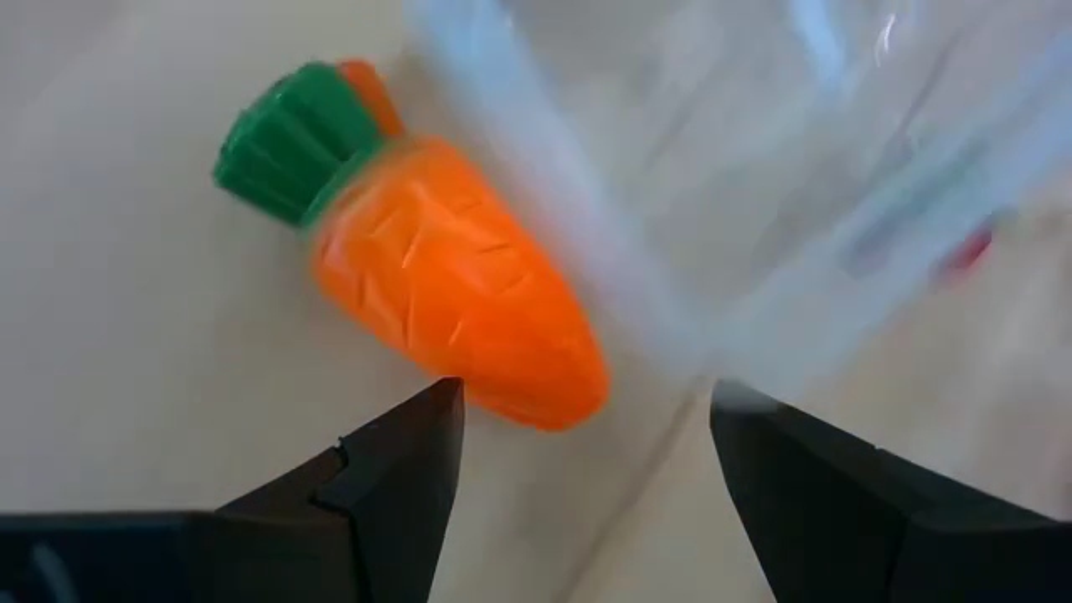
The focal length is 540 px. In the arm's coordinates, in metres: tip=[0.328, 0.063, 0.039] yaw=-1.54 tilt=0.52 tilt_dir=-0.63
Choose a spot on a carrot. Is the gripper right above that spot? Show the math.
Carrot: at (453, 267)
Going straight down, the gripper lands at: (557, 394)
Error right in the image ≈ -0.024 m
Error up in the image ≈ 0.029 m
Image right, in the arm's axes = (cos(yaw), sin(yaw)) = (cos(-1.54), sin(-1.54)) = (0.031, -1.000)
Image up, in the arm's axes = (-sin(yaw), cos(yaw)) = (1.000, 0.031)
Move = error right · image right + error up · image up = -0.024 · (0.031, -1.000) + 0.029 · (1.000, 0.031) = (0.028, 0.025) m
New position = tip + move = (0.328, 0.063) + (0.028, 0.025) = (0.356, 0.088) m
Distance to move = √(0.028² + 0.025²) = 0.038 m
Lined up (within 0.02 m)? 0.038 ≥ 0.02, so no
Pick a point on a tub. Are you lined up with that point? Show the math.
Tub: at (788, 185)
Going straight down, the gripper lands at: (557, 394)
Error right in the image ≈ 0.116 m
Error up in the image ≈ 0.073 m
Image right, in the arm's axes = (cos(yaw), sin(yaw)) = (cos(-1.54), sin(-1.54)) = (0.031, -1.000)
Image up, in the arm's axes = (-sin(yaw), cos(yaw)) = (1.000, 0.031)
Move = error right · image right + error up · image up = 0.116 · (0.031, -1.000) + 0.073 · (1.000, 0.031) = (0.077, -0.114) m
New position = tip + move = (0.328, 0.063) + (0.077, -0.114) = (0.405, -0.051) m
Distance to move = √(0.077² + (-0.114)²) = 0.138 m
Lined up (within 0.02 m)? 0.138 ≥ 0.02, so no
